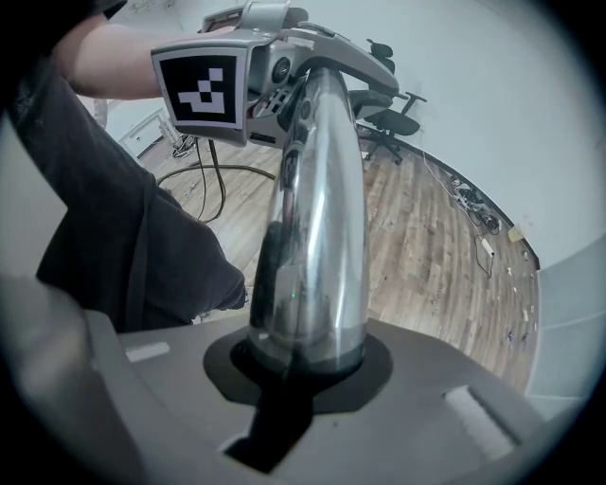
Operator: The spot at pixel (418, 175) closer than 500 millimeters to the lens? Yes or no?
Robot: no
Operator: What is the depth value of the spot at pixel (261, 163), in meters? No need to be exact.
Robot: 1.37 meters
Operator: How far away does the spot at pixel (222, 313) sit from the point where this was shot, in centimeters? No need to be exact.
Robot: 80 centimeters
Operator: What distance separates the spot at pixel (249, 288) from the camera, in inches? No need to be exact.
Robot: 34 inches
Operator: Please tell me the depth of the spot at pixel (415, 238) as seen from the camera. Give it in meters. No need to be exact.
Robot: 0.96 meters
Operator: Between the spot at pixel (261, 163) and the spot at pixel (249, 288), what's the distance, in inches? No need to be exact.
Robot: 48 inches
